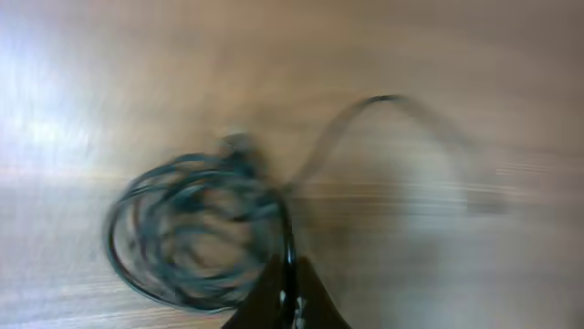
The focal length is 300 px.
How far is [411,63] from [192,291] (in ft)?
0.80

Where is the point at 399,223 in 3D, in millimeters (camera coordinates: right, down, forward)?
(90, 49, 249)

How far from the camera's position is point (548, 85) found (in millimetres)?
284

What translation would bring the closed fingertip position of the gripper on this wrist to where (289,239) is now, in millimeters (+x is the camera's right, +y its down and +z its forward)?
(-1, 23, 129)

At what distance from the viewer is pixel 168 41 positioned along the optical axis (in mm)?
196

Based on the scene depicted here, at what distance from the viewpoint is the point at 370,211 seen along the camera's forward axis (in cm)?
24.2

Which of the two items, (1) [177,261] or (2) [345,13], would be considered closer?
(1) [177,261]

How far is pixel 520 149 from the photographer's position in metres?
0.28

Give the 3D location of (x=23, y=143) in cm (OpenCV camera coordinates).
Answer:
(-16.4, -1.3, 17.8)

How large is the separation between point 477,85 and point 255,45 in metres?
0.20

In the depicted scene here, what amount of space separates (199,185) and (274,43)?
0.375 ft

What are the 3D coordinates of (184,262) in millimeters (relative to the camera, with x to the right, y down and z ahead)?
(-75, 67, 205)

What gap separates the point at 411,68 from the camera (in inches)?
9.62

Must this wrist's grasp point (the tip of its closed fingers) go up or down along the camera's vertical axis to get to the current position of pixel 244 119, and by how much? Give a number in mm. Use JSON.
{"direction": "up", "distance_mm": 67}

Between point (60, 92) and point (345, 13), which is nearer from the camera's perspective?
point (60, 92)

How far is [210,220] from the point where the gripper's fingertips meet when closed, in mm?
126

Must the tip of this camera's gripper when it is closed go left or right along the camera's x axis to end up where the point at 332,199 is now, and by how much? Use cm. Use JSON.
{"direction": "right", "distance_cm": 3.2}

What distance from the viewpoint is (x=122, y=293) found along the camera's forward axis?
19.7cm

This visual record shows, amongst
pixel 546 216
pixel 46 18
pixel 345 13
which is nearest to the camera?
pixel 46 18

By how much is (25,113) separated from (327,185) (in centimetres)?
20.2

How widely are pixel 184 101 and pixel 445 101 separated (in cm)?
21.3

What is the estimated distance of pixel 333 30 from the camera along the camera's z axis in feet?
0.74

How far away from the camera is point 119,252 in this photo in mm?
195

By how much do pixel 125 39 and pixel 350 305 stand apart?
0.840ft

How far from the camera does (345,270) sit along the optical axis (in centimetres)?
23.9

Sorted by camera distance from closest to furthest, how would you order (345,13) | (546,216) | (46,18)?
(46,18)
(345,13)
(546,216)

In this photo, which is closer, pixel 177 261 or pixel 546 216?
pixel 177 261
